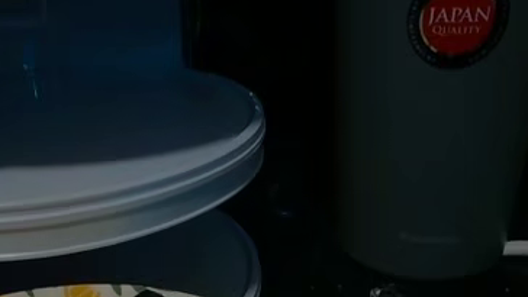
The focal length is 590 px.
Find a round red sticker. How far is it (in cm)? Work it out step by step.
Position in the image: (459, 12)
Endpoints: (409, 17), (505, 17)
Span in pixels = 505 - 409 = 96 px
Real span ~ 4.3 cm
Depth = focal length * real span / span in pixels = 590 * 4.3 / 96 = 26.4 cm
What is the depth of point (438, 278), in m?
0.355
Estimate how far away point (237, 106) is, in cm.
31.5
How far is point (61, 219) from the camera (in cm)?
22.7
